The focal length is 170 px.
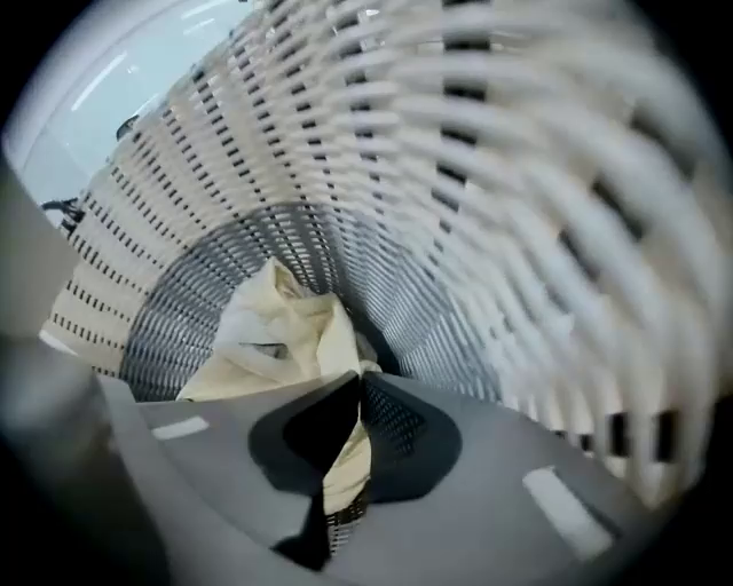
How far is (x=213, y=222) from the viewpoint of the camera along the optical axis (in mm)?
126
